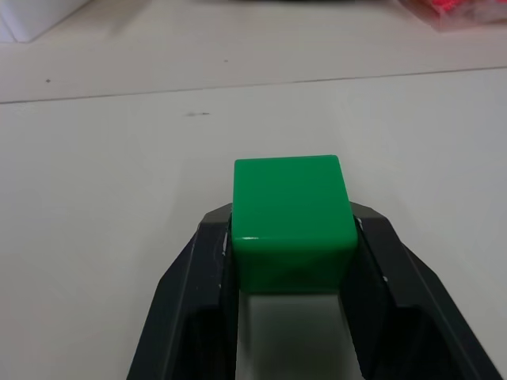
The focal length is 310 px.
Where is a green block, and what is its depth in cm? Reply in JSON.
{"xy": [295, 233], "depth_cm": 7.0}
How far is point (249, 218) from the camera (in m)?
0.074
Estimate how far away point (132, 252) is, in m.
0.101
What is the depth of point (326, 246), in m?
0.069
